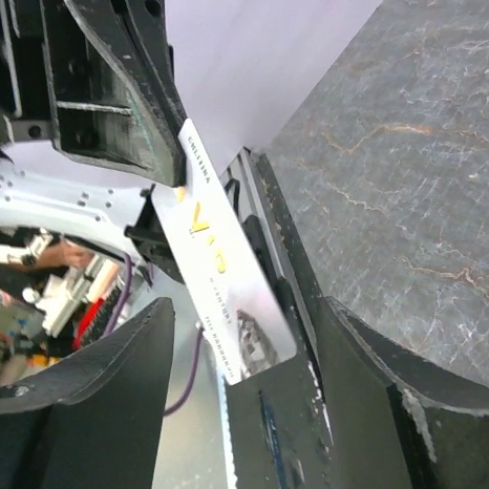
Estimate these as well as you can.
Please report the distance between the lens and the thin credit card.
0.150m
